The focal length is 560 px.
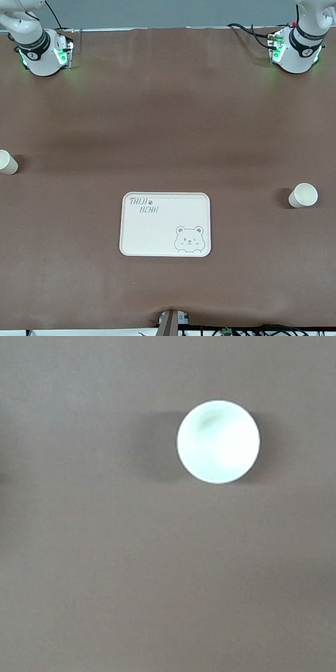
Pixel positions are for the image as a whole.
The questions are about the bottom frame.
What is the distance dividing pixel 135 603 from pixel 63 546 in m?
0.104

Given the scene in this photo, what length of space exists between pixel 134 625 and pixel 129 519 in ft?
0.405

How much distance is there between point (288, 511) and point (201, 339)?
208 millimetres

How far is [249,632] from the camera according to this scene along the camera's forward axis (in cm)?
63.2

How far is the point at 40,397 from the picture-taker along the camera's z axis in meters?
0.609

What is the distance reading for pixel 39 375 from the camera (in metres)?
0.606

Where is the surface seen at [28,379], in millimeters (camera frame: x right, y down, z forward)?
(-152, -135, 608)

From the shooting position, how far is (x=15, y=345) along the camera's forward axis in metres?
0.603

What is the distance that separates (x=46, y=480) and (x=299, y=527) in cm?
28.5

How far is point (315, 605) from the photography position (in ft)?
2.044

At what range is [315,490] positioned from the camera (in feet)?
1.986

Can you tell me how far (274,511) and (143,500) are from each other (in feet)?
0.479

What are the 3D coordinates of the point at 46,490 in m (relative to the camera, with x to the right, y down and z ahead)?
(-0.135, -0.015, 0.623)

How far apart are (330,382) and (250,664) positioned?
1.071 ft

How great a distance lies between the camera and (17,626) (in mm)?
648

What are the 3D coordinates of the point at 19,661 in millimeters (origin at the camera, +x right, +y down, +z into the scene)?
(-174, 185, 653)

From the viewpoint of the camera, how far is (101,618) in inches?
25.20

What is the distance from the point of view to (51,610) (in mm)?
643
